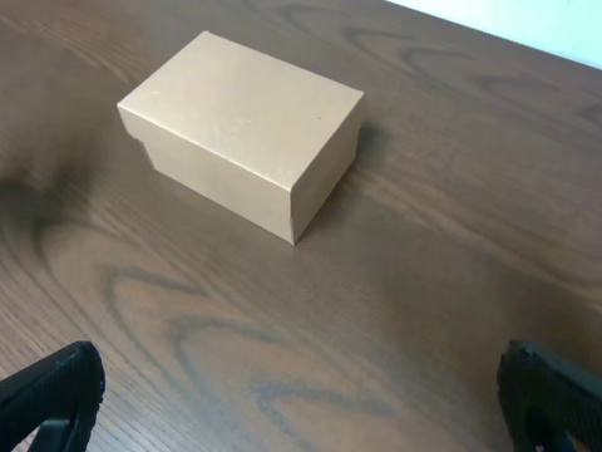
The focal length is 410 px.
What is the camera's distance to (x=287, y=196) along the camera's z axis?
335 mm

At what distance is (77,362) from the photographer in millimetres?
85

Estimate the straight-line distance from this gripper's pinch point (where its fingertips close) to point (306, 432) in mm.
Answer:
271

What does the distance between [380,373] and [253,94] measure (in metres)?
0.28

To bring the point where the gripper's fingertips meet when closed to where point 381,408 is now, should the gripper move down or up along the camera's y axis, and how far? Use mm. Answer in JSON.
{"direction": "down", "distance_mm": 117}

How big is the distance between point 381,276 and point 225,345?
0.16 meters

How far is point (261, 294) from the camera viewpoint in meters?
0.39

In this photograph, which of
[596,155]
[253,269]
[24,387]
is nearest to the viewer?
[24,387]

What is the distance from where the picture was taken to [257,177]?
34.1cm

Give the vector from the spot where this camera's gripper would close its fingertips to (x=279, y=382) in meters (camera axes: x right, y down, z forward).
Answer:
(-0.018, 0.100, 0.256)

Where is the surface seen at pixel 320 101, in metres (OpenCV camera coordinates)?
(0.018, -0.116, 0.376)

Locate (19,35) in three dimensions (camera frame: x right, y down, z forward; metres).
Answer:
(-0.426, -0.288, 0.604)

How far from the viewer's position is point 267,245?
0.42m

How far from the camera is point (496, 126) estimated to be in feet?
1.62

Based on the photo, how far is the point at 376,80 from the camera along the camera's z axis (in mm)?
539

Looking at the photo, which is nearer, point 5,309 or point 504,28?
point 5,309

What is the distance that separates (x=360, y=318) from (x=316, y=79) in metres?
0.23

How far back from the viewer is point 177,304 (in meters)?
0.39

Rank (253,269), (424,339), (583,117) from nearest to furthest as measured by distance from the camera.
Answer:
(424,339) < (253,269) < (583,117)

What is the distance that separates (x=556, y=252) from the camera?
1.337 ft

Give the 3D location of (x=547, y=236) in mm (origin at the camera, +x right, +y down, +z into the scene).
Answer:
(253, 11, 417)

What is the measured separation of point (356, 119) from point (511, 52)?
325 millimetres

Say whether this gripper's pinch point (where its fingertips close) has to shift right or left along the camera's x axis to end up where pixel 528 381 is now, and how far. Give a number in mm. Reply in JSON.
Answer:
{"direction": "right", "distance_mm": 48}

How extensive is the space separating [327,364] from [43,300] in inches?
11.06

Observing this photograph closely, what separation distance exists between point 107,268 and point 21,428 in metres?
0.37

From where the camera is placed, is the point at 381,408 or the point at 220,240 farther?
the point at 220,240

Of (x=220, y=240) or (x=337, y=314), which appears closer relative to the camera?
(x=337, y=314)
